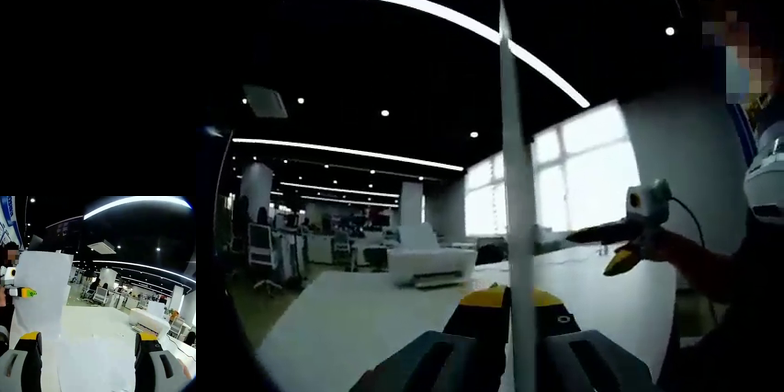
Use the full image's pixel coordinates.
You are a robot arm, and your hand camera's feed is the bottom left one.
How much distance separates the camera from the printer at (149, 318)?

About 24.3 inches

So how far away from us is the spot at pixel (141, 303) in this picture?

About 199.9 inches

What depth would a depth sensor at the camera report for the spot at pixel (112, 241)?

About 115.0 inches

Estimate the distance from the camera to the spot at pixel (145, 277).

About 205.2 inches

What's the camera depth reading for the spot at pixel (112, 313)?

About 38.0 inches

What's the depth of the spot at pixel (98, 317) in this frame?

About 28.2 inches

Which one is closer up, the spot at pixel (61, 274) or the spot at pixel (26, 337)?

The spot at pixel (26, 337)

